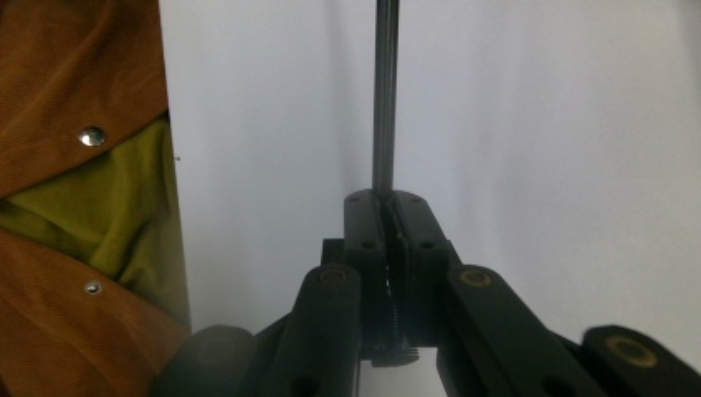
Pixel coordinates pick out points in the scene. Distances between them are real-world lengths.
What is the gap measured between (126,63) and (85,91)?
3.7cm

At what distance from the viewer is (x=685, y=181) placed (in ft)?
0.522

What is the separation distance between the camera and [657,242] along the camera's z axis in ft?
0.526

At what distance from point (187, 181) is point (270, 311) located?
8.0cm

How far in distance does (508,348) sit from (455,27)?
0.531 ft

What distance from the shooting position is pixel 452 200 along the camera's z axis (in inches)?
6.75

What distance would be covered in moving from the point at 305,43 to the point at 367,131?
0.055m

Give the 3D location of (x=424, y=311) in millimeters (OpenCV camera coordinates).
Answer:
(15, 23, 73)

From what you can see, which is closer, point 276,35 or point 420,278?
point 420,278

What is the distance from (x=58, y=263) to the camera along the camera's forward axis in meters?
0.218

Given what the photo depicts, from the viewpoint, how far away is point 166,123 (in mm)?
263

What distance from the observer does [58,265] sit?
21.8 centimetres

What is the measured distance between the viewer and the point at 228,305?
18.4 centimetres

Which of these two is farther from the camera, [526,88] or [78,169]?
[78,169]

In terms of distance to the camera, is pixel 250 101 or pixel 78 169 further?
pixel 78 169

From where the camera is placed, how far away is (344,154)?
0.178 metres

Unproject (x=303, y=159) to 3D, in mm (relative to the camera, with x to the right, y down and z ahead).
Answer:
(-23, -19, 180)
